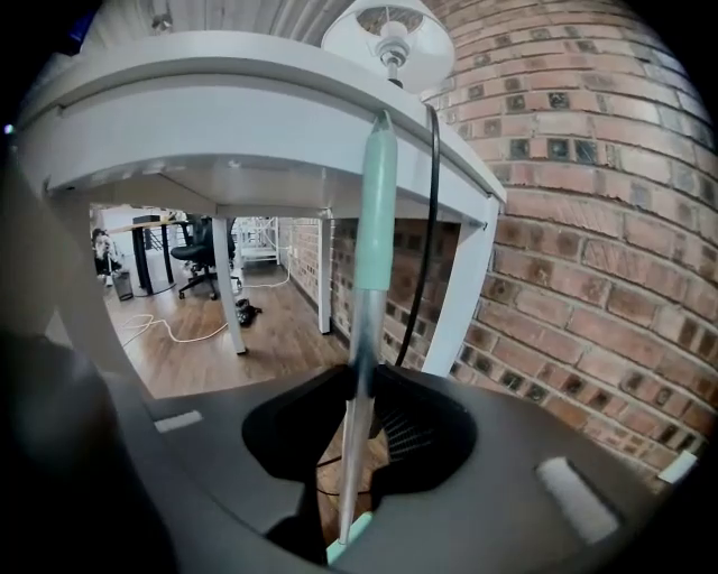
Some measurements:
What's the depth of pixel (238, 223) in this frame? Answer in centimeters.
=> 219.2 centimeters
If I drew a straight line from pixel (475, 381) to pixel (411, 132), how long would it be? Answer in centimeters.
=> 51.5 centimeters
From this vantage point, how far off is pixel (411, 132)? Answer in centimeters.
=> 10.8 centimeters
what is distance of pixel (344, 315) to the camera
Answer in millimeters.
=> 895 millimeters
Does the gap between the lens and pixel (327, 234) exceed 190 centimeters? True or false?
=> False
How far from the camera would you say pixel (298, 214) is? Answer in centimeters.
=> 75.9 centimeters
